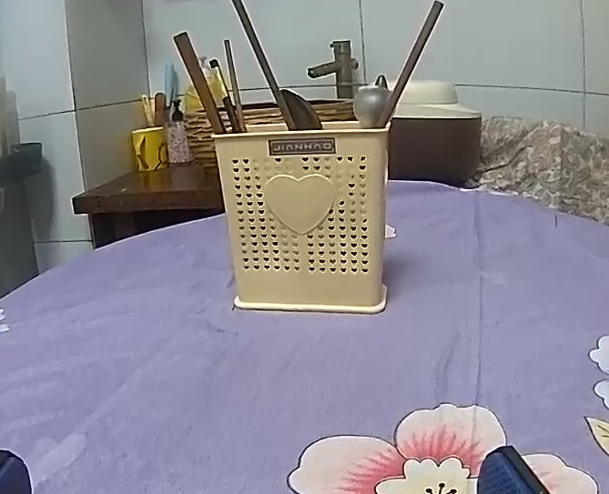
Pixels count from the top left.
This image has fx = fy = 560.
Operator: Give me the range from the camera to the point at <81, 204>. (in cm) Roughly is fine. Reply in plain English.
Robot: Looking through the camera, the point at <81, 204> is about 111 centimeters away.
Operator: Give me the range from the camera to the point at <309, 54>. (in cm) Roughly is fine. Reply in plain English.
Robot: Looking through the camera, the point at <309, 54> is about 141 centimeters away.
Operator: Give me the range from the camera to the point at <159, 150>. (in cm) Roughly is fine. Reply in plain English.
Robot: Looking through the camera, the point at <159, 150> is about 137 centimeters away.
